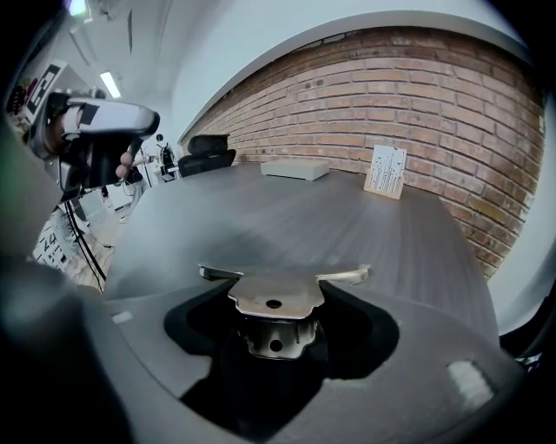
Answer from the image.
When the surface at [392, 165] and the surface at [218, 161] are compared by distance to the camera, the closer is the surface at [392, 165].
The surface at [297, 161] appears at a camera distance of 530 millimetres.
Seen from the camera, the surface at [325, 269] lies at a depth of 130 millimetres.
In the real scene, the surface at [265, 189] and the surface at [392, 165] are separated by 358 millimetres, point to point.
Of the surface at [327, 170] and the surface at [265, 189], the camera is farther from the surface at [327, 170].
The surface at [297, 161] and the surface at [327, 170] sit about 130 millimetres from each other.
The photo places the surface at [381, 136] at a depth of 393 millimetres.
